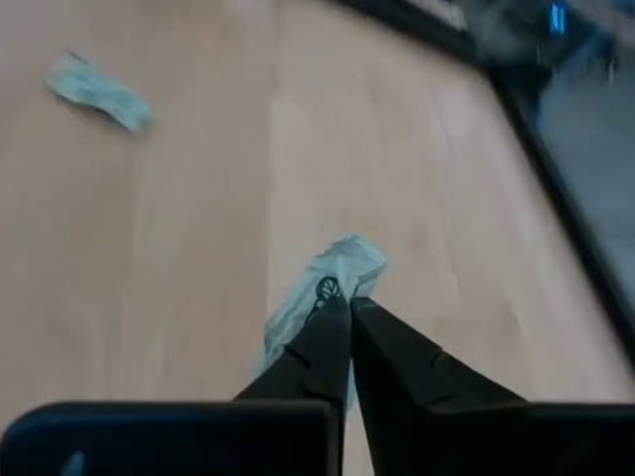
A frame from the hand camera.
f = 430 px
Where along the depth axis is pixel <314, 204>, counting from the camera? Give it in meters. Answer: 0.28 meters
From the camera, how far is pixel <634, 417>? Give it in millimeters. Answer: 35 millimeters
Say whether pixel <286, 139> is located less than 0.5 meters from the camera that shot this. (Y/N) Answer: Y
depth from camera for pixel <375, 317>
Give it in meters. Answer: 0.09 meters
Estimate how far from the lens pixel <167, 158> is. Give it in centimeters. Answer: 24 centimeters
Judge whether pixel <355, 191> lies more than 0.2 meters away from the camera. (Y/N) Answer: Y
